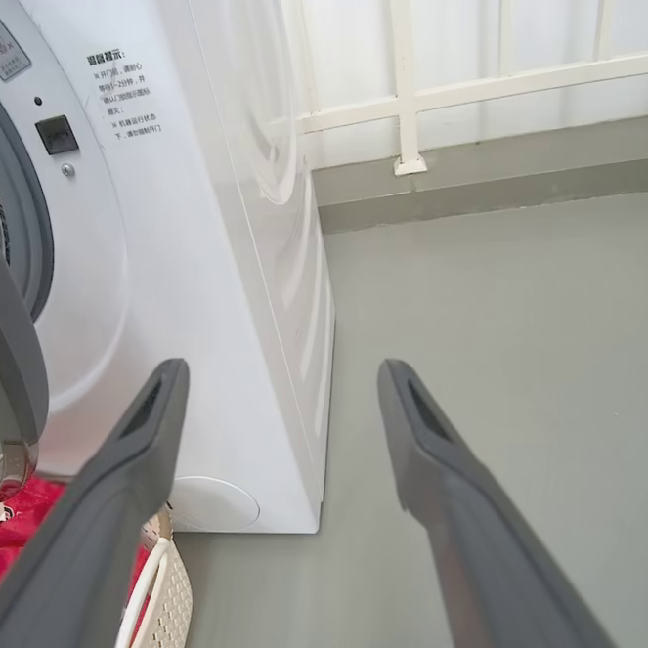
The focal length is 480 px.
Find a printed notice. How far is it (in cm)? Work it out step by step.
Position in the image: (127, 104)
Edges: (99, 101), (150, 87)
Size in the image = √((150 − 99)² + (101 − 87)²) = 53 px
Actual size ≈ 3.3 cm
Distance from the camera = focal length × actual size ÷ size in the image = 480 × 3.3 ÷ 53 = 29.9 cm
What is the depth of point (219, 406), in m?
0.435
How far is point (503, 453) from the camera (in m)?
0.613
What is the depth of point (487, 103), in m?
1.237
